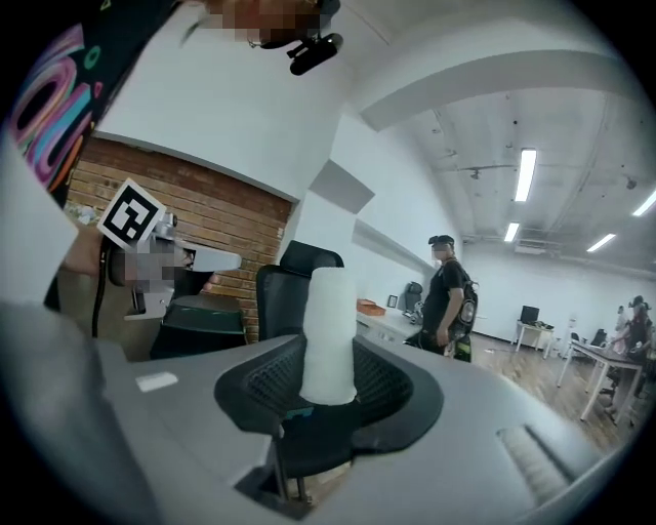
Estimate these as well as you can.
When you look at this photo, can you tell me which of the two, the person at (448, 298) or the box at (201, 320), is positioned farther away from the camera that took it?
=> the person
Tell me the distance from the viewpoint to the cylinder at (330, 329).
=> 10.2 centimeters
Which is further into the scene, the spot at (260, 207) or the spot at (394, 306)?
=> the spot at (394, 306)
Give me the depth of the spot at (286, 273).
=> 75.0 centimeters
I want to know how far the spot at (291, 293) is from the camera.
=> 75.8 centimeters
